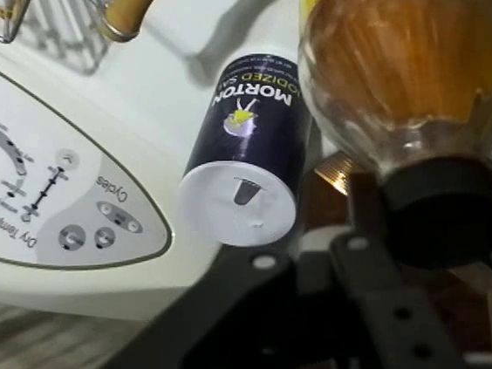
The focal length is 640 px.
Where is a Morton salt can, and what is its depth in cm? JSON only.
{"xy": [236, 190], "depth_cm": 43.5}
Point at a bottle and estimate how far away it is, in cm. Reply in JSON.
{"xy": [415, 55], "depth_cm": 16.6}
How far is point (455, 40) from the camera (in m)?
0.168
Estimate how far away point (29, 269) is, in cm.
54.9
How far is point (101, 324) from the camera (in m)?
0.797
